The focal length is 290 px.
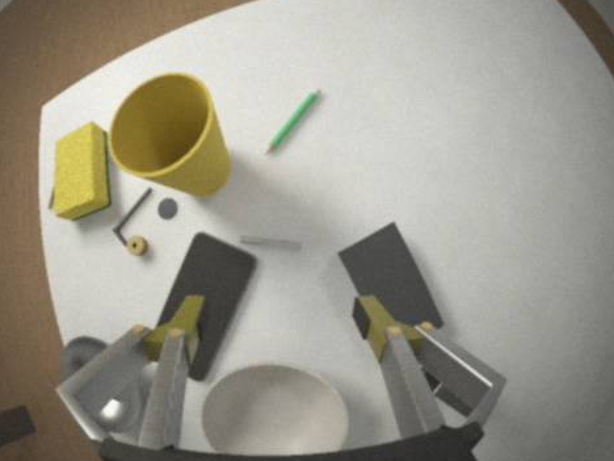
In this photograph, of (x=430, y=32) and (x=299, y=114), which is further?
(x=430, y=32)

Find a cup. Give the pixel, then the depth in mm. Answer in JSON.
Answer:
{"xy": [169, 134], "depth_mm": 253}

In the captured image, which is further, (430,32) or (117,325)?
(430,32)

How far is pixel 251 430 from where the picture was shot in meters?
0.250

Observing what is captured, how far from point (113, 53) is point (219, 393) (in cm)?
185.4

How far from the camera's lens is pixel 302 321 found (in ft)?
0.897

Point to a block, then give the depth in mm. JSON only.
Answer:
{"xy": [391, 277], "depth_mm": 247}

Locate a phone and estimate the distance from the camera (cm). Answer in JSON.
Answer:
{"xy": [215, 280], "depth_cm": 26.9}

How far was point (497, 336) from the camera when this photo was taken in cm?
27.2

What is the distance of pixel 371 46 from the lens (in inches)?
12.49

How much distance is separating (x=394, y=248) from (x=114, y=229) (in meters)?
0.296

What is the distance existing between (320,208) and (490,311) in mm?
228

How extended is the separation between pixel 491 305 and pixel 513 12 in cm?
53.4

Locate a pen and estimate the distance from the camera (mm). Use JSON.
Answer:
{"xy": [293, 120], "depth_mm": 291}

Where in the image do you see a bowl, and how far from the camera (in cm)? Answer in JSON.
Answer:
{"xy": [272, 411], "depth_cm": 25.6}

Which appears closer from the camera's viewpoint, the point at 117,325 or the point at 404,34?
the point at 117,325

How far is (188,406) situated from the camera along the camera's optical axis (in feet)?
0.844

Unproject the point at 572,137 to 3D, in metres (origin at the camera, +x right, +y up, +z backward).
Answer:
(0.435, 0.130, -0.309)

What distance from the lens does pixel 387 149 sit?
298 mm

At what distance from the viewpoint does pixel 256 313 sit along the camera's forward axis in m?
0.273

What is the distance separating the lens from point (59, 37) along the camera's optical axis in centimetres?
123.3

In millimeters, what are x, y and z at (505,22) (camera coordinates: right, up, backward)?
(377, 351, -337)

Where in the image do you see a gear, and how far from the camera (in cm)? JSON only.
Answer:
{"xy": [137, 246], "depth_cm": 27.7}
